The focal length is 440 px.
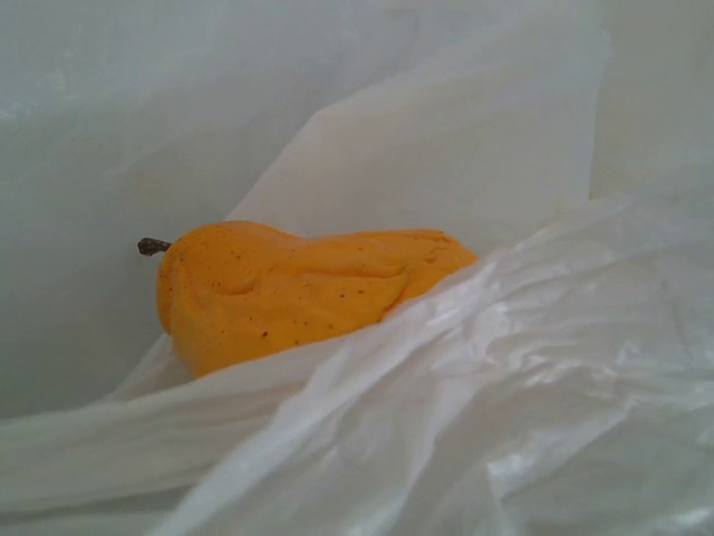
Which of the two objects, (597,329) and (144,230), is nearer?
(144,230)

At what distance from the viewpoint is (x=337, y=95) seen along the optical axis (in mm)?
194

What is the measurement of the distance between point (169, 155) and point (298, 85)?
69 mm

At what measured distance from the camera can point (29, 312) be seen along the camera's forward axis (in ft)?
0.343

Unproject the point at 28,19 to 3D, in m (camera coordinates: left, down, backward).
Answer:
(0.090, -0.069, -0.120)

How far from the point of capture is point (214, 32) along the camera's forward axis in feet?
0.520

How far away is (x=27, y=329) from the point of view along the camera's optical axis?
0.104 metres

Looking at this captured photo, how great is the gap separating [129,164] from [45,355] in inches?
2.26

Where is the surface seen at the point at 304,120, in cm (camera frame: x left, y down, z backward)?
(2.1, -6.1, -17.8)

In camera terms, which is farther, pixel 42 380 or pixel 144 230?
pixel 144 230

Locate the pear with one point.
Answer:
(301, 292)

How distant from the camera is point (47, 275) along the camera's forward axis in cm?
10.9

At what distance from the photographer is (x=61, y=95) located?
121mm

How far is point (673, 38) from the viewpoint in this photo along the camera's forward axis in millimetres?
380

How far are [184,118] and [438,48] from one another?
0.178 metres

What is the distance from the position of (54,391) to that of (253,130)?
10.4cm

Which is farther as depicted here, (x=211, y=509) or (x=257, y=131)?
(x=257, y=131)

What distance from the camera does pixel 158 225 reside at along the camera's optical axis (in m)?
0.130
